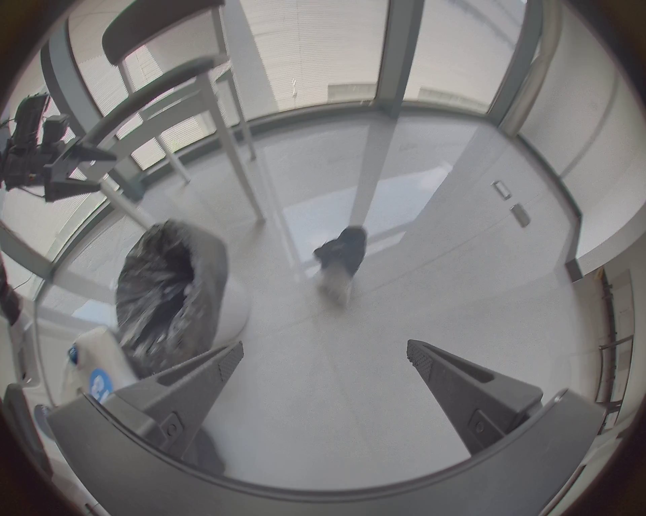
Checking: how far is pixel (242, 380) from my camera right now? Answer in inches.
~14.0 in
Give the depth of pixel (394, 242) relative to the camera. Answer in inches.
~19.7 in
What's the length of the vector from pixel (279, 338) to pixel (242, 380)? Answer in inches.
~5.8 in
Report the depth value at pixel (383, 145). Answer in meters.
~0.696 m
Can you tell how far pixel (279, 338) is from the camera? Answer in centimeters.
~40.1 cm
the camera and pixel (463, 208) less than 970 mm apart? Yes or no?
yes
